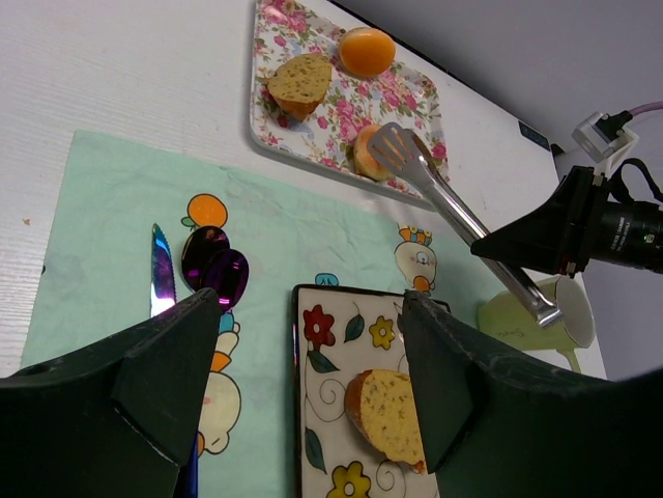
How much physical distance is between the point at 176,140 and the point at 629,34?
0.688 metres

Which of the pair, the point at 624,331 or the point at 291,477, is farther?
the point at 624,331

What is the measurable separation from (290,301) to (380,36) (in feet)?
1.127

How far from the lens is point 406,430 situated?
369 millimetres

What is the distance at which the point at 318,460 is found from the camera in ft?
1.097

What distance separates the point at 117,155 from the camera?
32.7cm

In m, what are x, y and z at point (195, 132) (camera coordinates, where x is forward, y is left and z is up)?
(0.373, 0.118, 0.111)

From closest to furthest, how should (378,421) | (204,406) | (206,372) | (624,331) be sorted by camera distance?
(206,372), (204,406), (378,421), (624,331)

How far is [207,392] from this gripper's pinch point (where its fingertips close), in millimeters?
205

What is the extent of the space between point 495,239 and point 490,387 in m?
0.364

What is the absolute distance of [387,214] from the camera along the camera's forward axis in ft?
1.603

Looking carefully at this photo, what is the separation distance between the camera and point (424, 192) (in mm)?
436

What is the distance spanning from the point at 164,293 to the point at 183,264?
27 mm

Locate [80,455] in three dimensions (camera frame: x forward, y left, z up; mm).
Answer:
(65, 40, -33)

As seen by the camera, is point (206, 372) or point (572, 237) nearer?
point (206, 372)

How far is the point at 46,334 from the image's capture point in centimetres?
26.6

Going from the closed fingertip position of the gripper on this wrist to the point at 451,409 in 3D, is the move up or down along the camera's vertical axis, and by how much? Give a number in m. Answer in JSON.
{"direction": "down", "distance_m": 0.019}

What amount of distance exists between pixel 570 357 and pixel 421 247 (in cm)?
20.7

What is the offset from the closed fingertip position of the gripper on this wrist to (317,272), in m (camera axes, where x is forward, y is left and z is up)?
(0.255, 0.001, -0.002)

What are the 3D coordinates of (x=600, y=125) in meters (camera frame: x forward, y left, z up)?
(0.369, -0.254, 0.117)

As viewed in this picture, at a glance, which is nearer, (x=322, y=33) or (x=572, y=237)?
(x=572, y=237)

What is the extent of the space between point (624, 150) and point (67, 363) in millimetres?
431

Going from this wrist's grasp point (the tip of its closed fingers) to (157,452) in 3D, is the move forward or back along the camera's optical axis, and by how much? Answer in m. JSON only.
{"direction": "back", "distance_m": 0.055}

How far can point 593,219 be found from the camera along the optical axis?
347 millimetres

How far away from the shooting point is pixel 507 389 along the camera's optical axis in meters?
0.064

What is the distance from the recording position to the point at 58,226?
288 millimetres

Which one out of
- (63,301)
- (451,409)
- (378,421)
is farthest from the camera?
(378,421)
